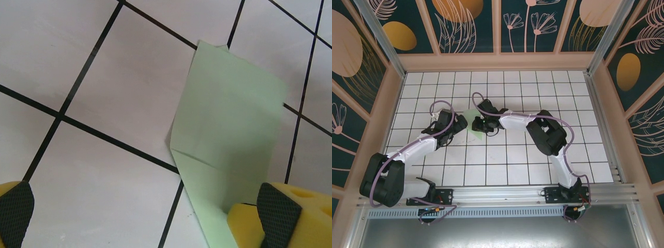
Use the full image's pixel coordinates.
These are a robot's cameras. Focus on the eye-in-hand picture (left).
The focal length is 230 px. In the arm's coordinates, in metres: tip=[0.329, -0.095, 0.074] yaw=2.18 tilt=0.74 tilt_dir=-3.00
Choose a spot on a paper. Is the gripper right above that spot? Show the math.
Paper: at (232, 124)
Where the gripper would land: (106, 177)
Offset right in the picture ≈ 0.107 m
Offset up in the picture ≈ 0.039 m
Picture right, in the arm's axes = (cos(yaw), sin(yaw)) = (cos(2.18), sin(2.18)) = (-0.572, 0.820)
Picture up, in the arm's axes = (-sin(yaw), cos(yaw)) = (-0.820, -0.572)
Move = offset right × picture right + offset up × picture up = 0.107 × (-0.572, 0.820) + 0.039 × (-0.820, -0.572) = (-0.093, 0.065) m
New position = tip + move = (0.329, -0.095) + (-0.093, 0.065) = (0.236, -0.030) m
Distance to move = √((-0.093)² + 0.065²) = 0.113 m
Lined up (within 0.02 m)? 0.113 ≥ 0.02, so no
